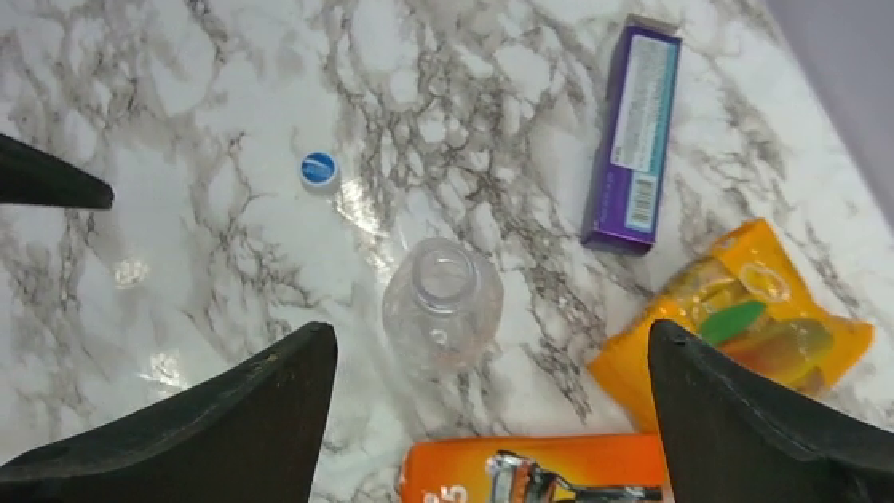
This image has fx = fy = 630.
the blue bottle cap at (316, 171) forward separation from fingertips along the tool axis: 0.267 meters
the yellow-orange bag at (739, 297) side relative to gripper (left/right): right
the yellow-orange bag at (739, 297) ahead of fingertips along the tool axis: 0.176 meters
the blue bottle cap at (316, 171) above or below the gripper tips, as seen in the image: above
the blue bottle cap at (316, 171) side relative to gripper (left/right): left
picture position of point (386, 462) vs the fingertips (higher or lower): lower
